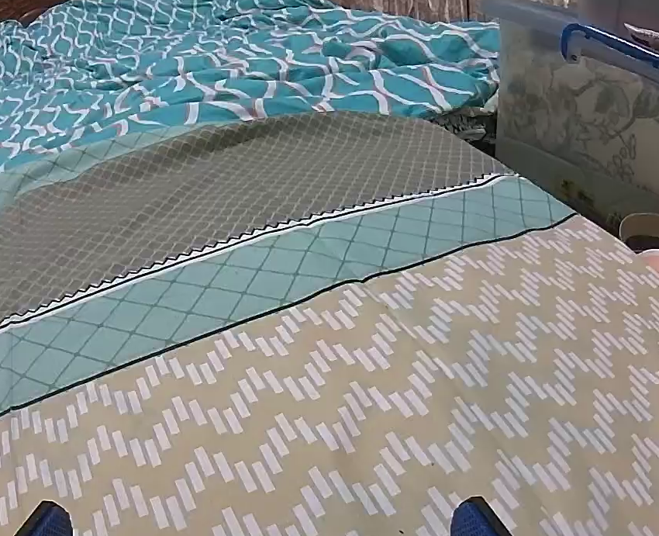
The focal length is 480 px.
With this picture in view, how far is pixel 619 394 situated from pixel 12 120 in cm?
118.1

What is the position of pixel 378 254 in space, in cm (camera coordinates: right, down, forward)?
(3.4, -1.0, 32.9)

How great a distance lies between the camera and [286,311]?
0.912 ft

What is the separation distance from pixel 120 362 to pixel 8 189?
0.352 meters

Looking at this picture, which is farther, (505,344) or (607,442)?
(505,344)

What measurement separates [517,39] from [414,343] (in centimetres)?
51.6

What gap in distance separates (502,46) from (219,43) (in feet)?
2.742

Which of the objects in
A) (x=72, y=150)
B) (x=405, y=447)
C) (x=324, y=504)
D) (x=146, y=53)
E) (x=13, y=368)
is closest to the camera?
(x=324, y=504)

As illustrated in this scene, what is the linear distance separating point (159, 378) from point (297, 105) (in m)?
0.459

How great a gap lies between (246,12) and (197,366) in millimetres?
1601

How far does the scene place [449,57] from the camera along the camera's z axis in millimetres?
823

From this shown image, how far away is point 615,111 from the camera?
48.2 centimetres

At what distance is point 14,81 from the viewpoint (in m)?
1.290

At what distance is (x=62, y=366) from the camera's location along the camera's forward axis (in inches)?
9.39

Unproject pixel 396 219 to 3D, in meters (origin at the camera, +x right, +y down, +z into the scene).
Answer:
(0.053, -0.040, 0.374)

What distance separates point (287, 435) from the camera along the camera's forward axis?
0.676ft

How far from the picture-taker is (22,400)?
0.215m

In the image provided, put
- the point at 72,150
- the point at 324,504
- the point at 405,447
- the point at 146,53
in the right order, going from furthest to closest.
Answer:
the point at 146,53 → the point at 72,150 → the point at 405,447 → the point at 324,504

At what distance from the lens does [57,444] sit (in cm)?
19.4

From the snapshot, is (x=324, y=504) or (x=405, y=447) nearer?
(x=324, y=504)

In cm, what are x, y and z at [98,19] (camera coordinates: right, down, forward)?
(-88.4, -110.2, 162.9)

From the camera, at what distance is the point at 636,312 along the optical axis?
0.950 feet

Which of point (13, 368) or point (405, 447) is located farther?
point (13, 368)
